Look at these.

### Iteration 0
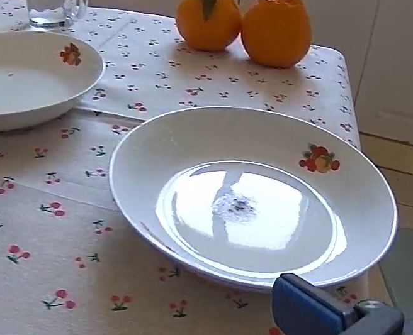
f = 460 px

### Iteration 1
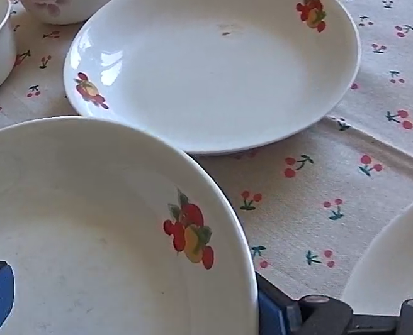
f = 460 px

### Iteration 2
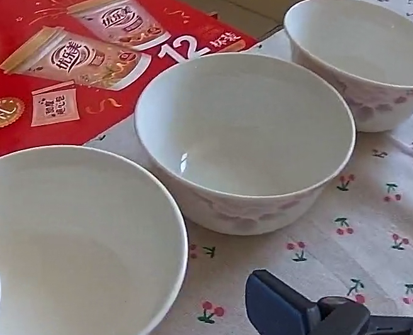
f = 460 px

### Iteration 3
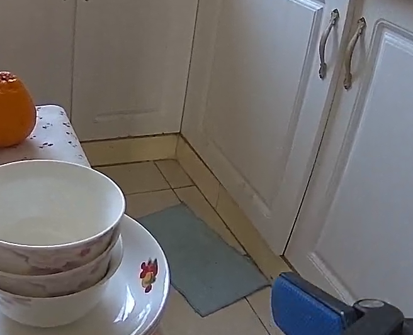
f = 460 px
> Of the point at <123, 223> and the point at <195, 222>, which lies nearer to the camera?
the point at <123, 223>
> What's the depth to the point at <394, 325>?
8.4 cm
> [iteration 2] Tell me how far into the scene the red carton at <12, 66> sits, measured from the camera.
39.8 cm
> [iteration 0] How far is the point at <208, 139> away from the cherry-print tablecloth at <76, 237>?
12.7 cm
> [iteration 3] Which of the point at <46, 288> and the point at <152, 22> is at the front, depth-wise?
the point at <46, 288>
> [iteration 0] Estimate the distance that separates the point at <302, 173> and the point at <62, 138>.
18.5 cm
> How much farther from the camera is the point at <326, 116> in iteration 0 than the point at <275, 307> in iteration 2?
32.5 cm
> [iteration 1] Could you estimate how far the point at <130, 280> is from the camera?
15.2 cm
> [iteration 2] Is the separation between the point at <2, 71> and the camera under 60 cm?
yes
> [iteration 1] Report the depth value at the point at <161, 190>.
15.1 cm
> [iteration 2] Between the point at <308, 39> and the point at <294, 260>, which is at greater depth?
the point at <308, 39>
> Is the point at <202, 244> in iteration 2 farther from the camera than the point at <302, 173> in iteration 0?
no
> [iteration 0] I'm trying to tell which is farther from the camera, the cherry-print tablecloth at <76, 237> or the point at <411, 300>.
the point at <411, 300>
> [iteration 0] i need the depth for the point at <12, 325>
21.0 cm
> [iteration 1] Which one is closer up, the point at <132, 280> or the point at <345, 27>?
the point at <132, 280>
